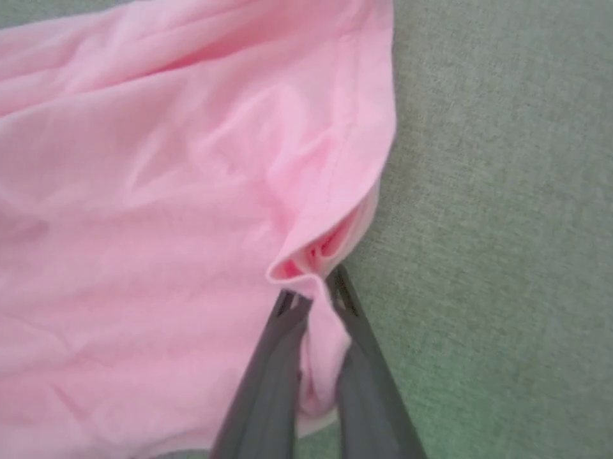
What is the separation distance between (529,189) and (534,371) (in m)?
0.051

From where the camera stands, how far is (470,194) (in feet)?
0.295

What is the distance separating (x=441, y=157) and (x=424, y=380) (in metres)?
0.065

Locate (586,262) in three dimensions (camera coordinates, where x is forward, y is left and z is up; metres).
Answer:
(0.083, -0.079, -0.009)

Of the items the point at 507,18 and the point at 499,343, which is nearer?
the point at 499,343

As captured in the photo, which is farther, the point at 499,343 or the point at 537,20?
the point at 537,20

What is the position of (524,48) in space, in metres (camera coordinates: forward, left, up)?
(0.102, -0.071, 0.060)

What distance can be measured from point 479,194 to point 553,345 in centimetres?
4.7

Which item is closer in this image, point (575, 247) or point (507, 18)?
point (575, 247)

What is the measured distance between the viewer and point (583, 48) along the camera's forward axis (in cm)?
10.0

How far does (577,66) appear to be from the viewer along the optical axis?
98mm

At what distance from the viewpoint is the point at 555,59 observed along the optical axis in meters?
0.099

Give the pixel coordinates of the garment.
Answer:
(101, 224)

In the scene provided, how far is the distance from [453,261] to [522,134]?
1.73 inches

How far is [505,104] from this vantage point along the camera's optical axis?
96 mm

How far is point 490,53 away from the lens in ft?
0.336

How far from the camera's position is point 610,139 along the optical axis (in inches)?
3.52

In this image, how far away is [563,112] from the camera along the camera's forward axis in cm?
9.3
